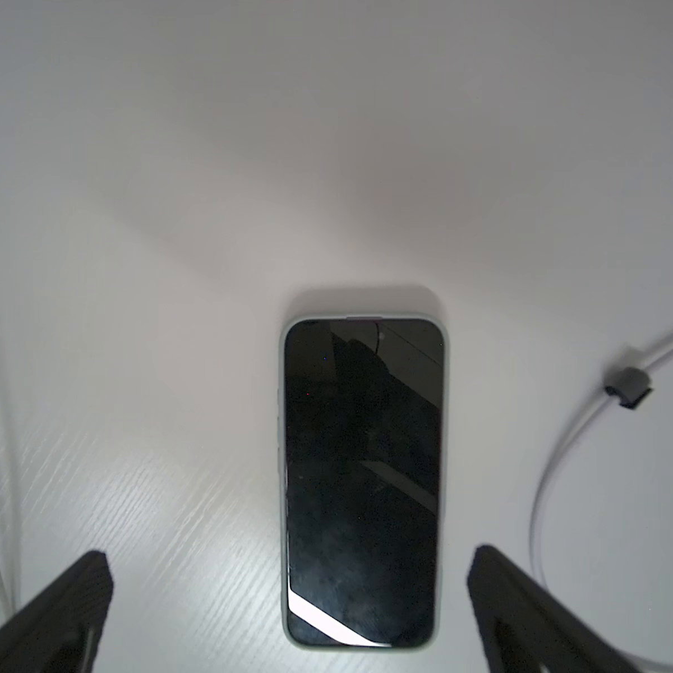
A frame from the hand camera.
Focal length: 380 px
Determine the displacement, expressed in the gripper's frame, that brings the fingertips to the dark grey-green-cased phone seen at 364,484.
Right by 1.3 inches, then down by 1.9 inches, then forward by 2.7 inches
